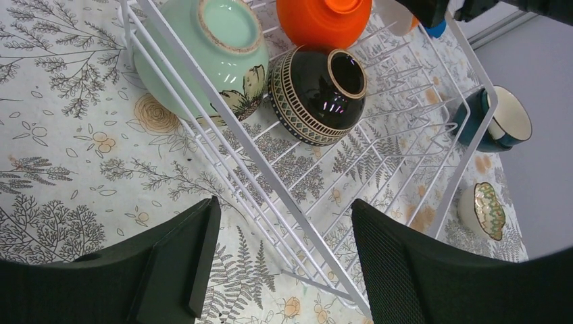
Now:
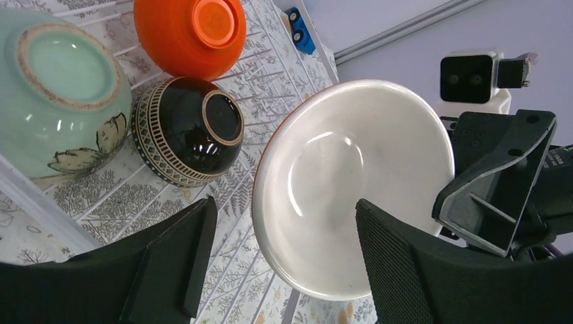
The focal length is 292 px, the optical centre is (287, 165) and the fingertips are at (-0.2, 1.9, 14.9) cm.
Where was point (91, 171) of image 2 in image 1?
[238, 117]
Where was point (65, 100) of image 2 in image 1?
[224, 44]
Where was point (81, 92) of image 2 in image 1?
[235, 40]
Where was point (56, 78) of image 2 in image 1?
[219, 30]
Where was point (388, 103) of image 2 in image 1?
out of view
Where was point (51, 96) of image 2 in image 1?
[216, 41]
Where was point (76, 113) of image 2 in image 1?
[231, 55]
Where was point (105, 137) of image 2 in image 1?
[249, 83]
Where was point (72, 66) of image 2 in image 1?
[230, 22]
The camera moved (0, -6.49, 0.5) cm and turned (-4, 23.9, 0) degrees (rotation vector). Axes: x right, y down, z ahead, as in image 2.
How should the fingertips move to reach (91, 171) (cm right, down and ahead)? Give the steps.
In image 1: (238, 117)
Lens distortion: small
Corrected for the turn = (238, 117) rotated by (4, -23.9, 0) degrees = (92, 85)
Shift in y = 85 - 171 = -86 px
Pixels from centre = 85 - 165 = -80 px
Depth = (focal length * move down - pixels from centre * move ahead) / shift = (292 * (-6.49) - (-80) * 0.5) / (-86) = (-1895.08 - (-40)) / (-86) = -1855.08 / (-86) = 21.6 cm
Right of the camera: about -14.7 cm
Down from the camera: about 0.4 cm
Offset = (right, down, depth) - fingertips = (-14.7, 0.4, 21.6) - (-0.2, 1.9, 14.9) = (-14.5, -1.5, 6.7) cm
Would closing now pinch that exact spot? no
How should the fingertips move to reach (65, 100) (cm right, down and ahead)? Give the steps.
In image 1: (224, 44)
Lens distortion: small
Corrected for the turn = (224, 44) rotated by (4, -23.9, 0) degrees = (68, -10)
Shift in y = -10 - 100 = -110 px
Pixels from centre = -10 - 165 = -175 px
Depth = (focal length * move down - pixels from centre * move ahead) / shift = (292 * (-6.49) - (-175) * 0.5) / (-110) = (-1895.08 - (-87.5)) / (-110) = -1807.58 / (-110) = 16.4 cm
Right of the camera: about -12.7 cm
Down from the camera: about -3.7 cm
Offset = (right, down, depth) - fingertips = (-12.7, -3.7, 16.4) - (-0.2, 1.9, 14.9) = (-12.5, -5.6, 1.5) cm
Would closing now pinch that exact spot? no
